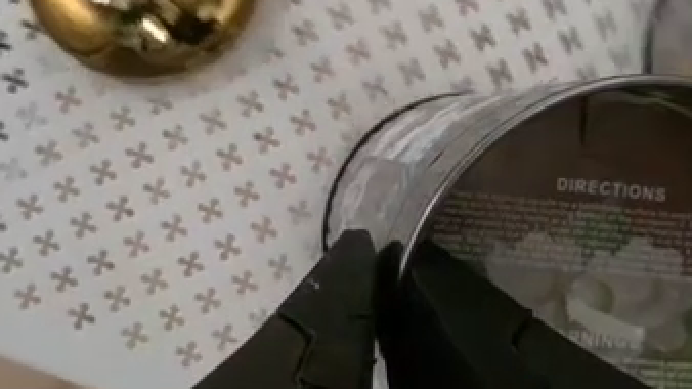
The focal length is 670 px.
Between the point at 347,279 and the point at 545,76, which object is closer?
the point at 347,279

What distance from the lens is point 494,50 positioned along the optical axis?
0.616 feet

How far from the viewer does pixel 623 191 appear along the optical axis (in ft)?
0.377

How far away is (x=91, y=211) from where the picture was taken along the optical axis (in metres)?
0.183

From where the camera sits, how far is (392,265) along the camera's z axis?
0.099m

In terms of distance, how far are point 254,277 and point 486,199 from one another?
0.298ft

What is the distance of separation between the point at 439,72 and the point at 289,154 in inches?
1.89

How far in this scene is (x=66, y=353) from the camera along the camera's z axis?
0.184 m

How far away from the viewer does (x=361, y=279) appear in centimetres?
8.7

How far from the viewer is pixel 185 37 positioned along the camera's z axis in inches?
6.77

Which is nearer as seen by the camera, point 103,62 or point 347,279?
point 347,279

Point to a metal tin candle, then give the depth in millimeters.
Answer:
(627,267), 116 millimeters

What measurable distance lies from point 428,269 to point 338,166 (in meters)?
0.098

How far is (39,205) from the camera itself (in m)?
0.182

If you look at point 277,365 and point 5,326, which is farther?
point 5,326

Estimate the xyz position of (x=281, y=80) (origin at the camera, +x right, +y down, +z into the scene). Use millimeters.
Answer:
(-18, -32, 185)

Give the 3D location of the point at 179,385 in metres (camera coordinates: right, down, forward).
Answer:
(-0.047, 0.053, 0.186)

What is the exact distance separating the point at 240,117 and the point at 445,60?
0.060 meters
